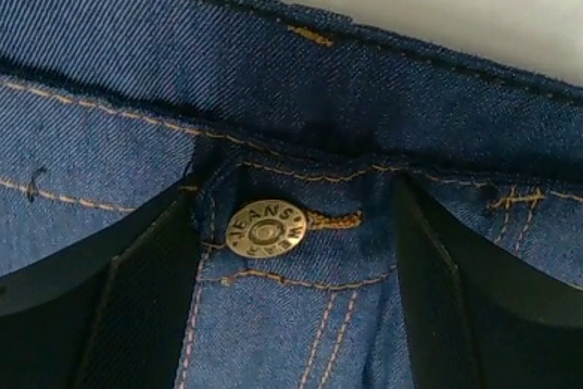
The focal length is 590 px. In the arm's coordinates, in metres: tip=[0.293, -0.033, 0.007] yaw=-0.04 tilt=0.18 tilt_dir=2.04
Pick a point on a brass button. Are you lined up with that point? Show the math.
Brass button: at (266, 230)
Spot straight below the gripper: (297, 187)
Error right in the image: about -0.005 m
Error up in the image: about 0.003 m
Image right, in the arm's axes = (cos(yaw), sin(yaw)) = (cos(-0.04), sin(-0.04)) = (0.999, -0.040)
Image up, in the arm's axes = (-sin(yaw), cos(yaw)) = (0.040, 0.999)
Move = error right * image right + error up * image up = -0.005 * (0.999, -0.040) + 0.003 * (0.040, 0.999) = (-0.005, 0.003) m
Target = tip + move = (0.293, -0.033) + (-0.005, 0.003) = (0.288, -0.030) m
Distance to move = sqrt((-0.005)^2 + 0.003^2) = 0.006 m
Lined up (within 0.02 m)? 0.006 < 0.02, so yes
